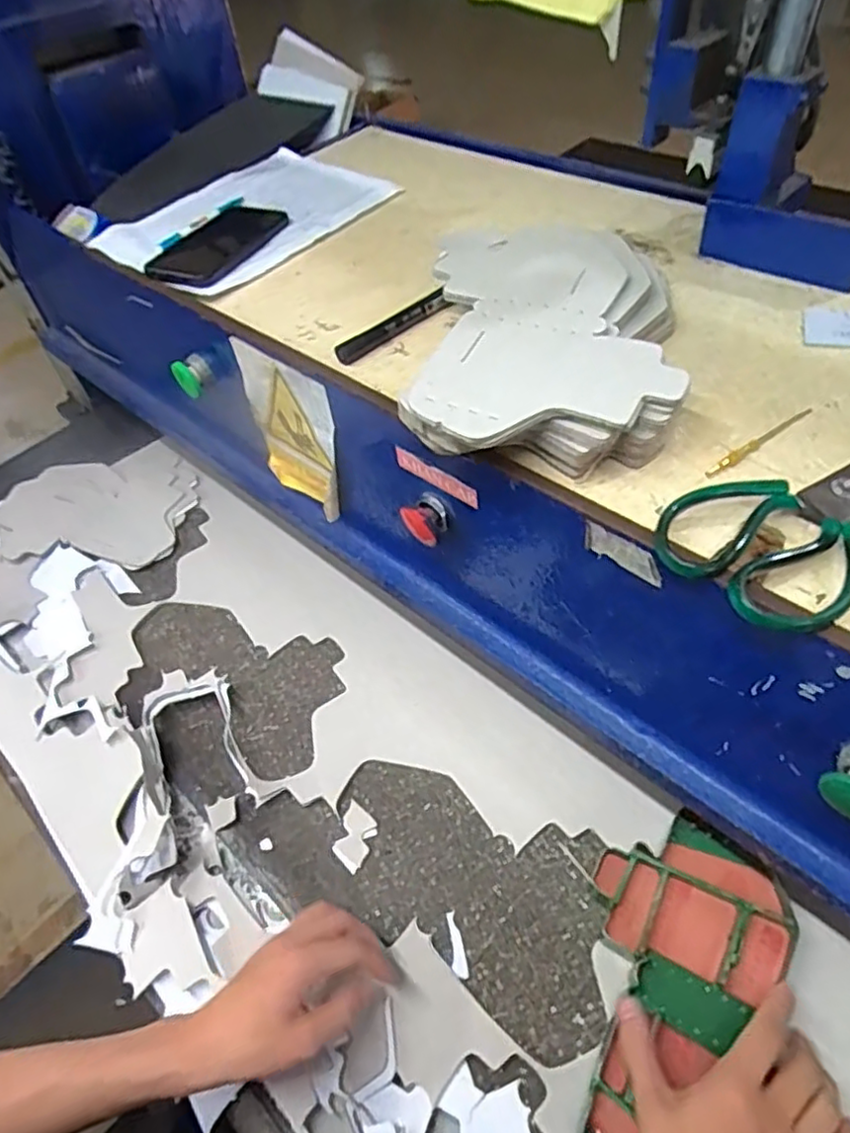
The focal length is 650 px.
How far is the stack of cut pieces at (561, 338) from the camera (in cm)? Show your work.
Edge pixels: (402, 394), (687, 392)
Real size parallel to the image plane ≈ 21.0 cm
Size in the image = √((687 − 402)² + (394 − 392)²) = 285 px
Distance = focal length × real size ÷ size in the image = 650 × 21.0 ÷ 285 = 47.9 cm
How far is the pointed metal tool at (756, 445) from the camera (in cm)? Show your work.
Edge pixels: (707, 477), (807, 408)
Real size parallel to the image plane ≈ 8.2 cm
Size in the image = √((807 − 707)² + (477 − 408)²) = 121 px
Distance = focal length × real size ÷ size in the image = 650 × 8.2 ÷ 121 = 44.0 cm
